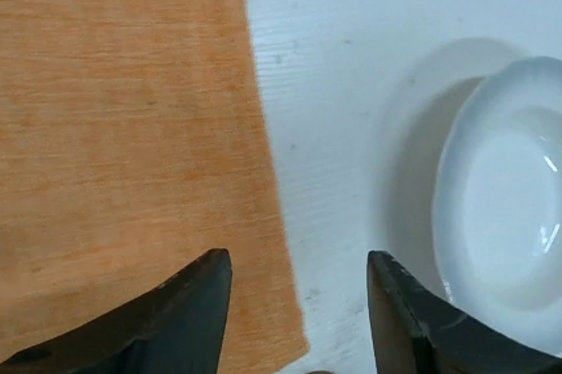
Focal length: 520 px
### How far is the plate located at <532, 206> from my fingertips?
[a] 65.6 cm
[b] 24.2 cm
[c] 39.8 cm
[b]

